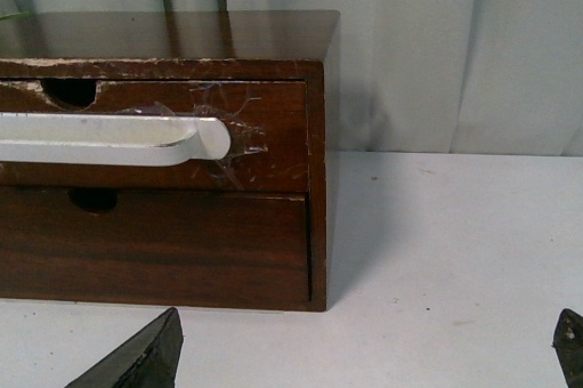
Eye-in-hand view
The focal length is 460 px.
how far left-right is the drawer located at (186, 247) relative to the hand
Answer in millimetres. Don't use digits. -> Left by one hundred fifteen millimetres
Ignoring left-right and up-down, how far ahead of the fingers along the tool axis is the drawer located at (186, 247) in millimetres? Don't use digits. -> Two hundred twenty-one millimetres
